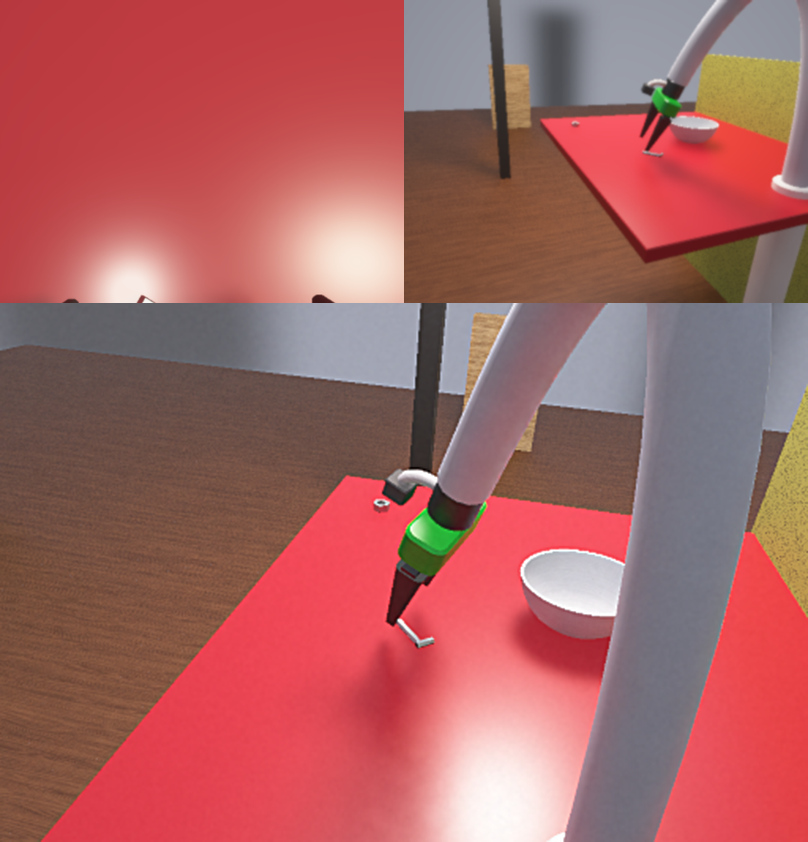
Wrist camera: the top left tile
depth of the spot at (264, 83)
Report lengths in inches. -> 8.1 inches, roughly.
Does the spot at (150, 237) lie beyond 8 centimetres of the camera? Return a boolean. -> true
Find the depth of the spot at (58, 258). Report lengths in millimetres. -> Close to 163 millimetres.
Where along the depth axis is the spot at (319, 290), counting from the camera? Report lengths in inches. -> The spot at (319, 290) sits about 7.0 inches away.
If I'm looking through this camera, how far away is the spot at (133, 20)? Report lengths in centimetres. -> Roughly 20.4 centimetres.
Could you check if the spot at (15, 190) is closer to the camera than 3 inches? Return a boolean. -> false
